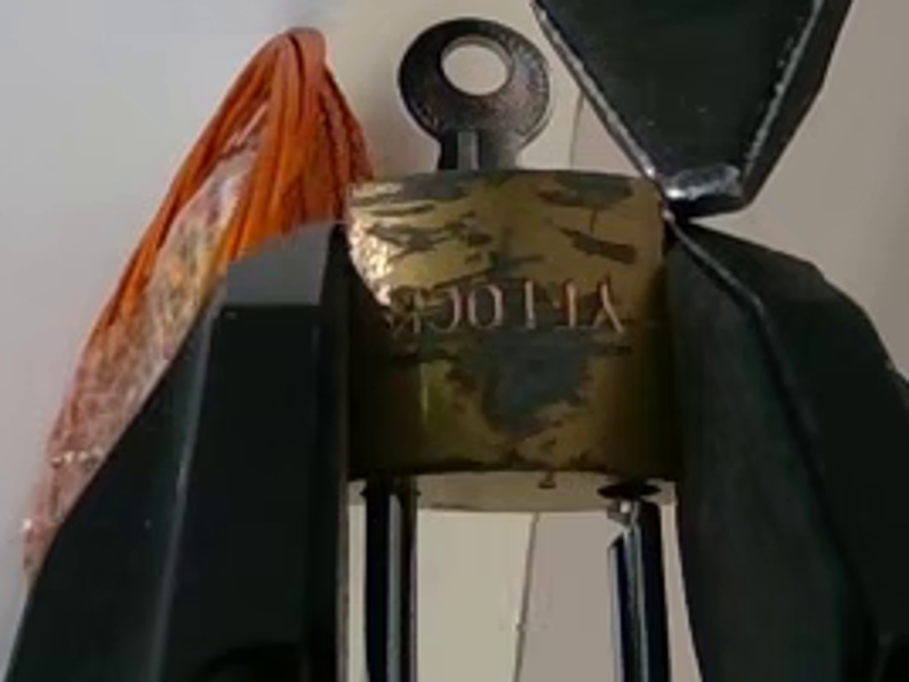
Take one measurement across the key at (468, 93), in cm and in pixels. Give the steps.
Actual size ~ 1.2 cm
Edge pixels: (401, 93), (551, 93)
Apparent size = 551 - 401 = 150 px
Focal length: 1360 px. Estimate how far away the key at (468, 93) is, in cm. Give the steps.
Depth = focal length * actual size / apparent size = 1360 * 1.2 / 150 = 10.9 cm
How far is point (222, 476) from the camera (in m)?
0.067
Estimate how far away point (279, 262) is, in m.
0.093
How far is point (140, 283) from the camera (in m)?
0.699
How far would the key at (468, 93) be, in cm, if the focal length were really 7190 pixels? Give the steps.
Depth = focal length * actual size / apparent size = 7190 * 1.2 / 150 = 57.5 cm
